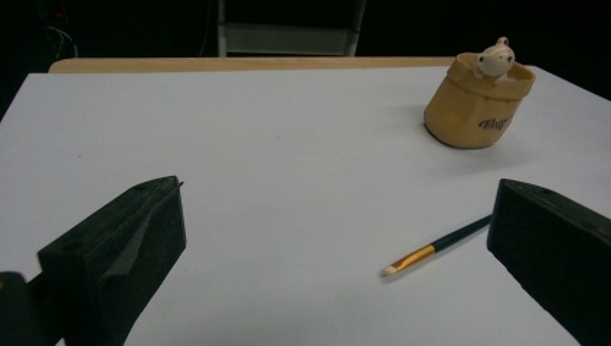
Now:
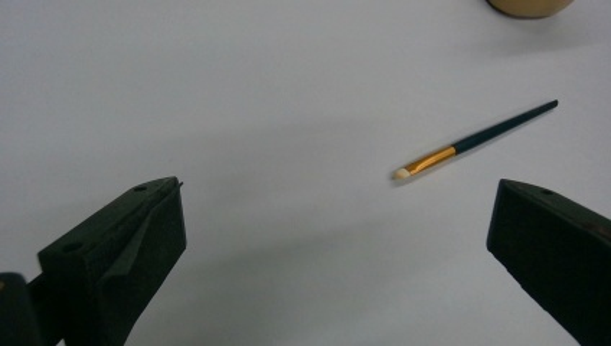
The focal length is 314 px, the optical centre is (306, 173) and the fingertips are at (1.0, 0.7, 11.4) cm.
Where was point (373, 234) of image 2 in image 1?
[371, 328]
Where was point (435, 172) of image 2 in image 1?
[420, 268]
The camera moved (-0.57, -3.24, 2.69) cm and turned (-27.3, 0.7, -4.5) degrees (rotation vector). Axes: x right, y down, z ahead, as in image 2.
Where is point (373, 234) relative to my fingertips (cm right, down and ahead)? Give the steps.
Same point in image 1: (371, 328)
Lens distortion: small
Without the rotation = (371, 328) rotated by (27.3, -0.7, 4.5) degrees = (355, 171)
Disparity in y = 171 - 234 = -63 px
Pixels from centre = 171 - 173 = -2 px
Depth = (focal length * move down - pixels from centre * move ahead) / disparity = (314 * (-3.24) - (-2) * 2.69) / (-63) = (-1017.36 - (-5.38)) / (-63) = -1011.98 / (-63) = 16.1 cm
Right of the camera = (x - centre x) * depth / focal length = (373 - 306) * 16.1 / 314 = 3.4 cm
Down from the camera = (y - centre y) * depth / focal length = (234 - 173) * 16.1 / 314 = 3.1 cm
From the fingertips = (right, down, depth) - fingertips = (3.4, 3.1, 16.1) - (1.0, 0.7, 11.4) = (2.4, 2.4, 4.7) cm
Between the fingers? no
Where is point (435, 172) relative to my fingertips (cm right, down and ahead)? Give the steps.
Same point in image 1: (420, 268)
Lens distortion: small
Without the rotation = (420, 268) rotated by (27.3, -0.7, 4.5) degrees = (410, 123)
Disparity in y = 123 - 172 = -49 px
Pixels from centre = 123 - 173 = -50 px
Depth = (focal length * move down - pixels from centre * move ahead) / disparity = (314 * (-3.24) - (-50) * 2.69) / (-49) = (-1017.36 - (-134.5)) / (-49) = -882.86 / (-49) = 18.0 cm
Right of the camera = (x - centre x) * depth / focal length = (435 - 306) * 18.0 / 314 = 7.4 cm
Down from the camera = (y - centre y) * depth / focal length = (172 - 173) * 18.0 / 314 = -0.1 cm
From the fingertips = (right, down, depth) - fingertips = (7.4, -0.1, 18.0) - (1.0, 0.7, 11.4) = (6.4, -0.8, 6.6) cm
Between the fingers? no
